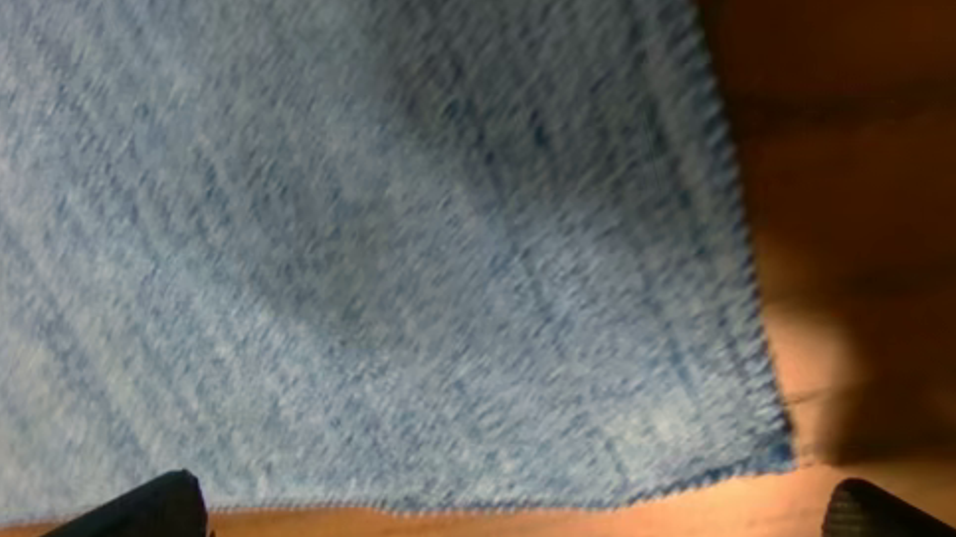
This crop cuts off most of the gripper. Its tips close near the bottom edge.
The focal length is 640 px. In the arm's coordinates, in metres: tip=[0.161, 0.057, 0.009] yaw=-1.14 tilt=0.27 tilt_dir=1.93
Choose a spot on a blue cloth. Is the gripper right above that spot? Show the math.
Blue cloth: pixel (313, 234)
Spot straight below the gripper: (543, 435)
Gap right in the image ~ -0.042 m
Gap up in the image ~ 0.034 m
Image right, in the arm's axes = (cos(yaw), sin(yaw)) = (cos(-1.14), sin(-1.14)) = (0.418, -0.909)
Image up, in the arm's axes = (-sin(yaw), cos(yaw)) = (0.909, 0.418)
Move = gap right * image right + gap up * image up = -0.042 * (0.418, -0.909) + 0.034 * (0.909, 0.418) = (0.013, 0.052) m
New position = tip + move = (0.161, 0.057) + (0.013, 0.052) = (0.174, 0.109) m
Distance to move = sqrt(0.013**2 + 0.052**2) = 0.054 m
Lined up (within 0.02 m)? 0.054 >= 0.02, so no
